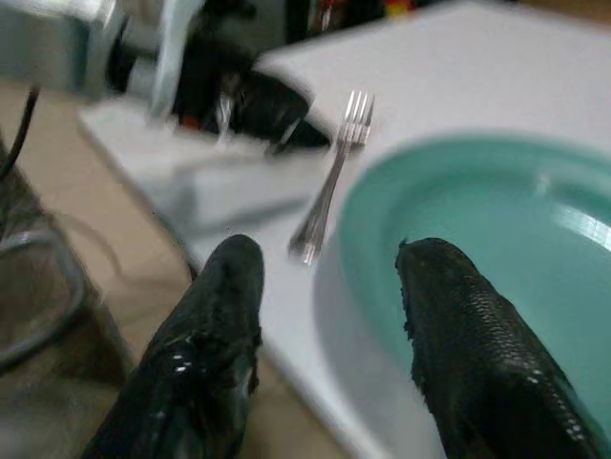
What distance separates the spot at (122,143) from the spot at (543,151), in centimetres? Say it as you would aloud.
thirty-one centimetres

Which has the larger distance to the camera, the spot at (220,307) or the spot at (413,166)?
the spot at (413,166)

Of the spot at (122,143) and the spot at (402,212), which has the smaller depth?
the spot at (402,212)

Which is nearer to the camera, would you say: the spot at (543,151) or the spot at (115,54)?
the spot at (115,54)

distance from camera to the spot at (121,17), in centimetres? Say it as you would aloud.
nineteen centimetres

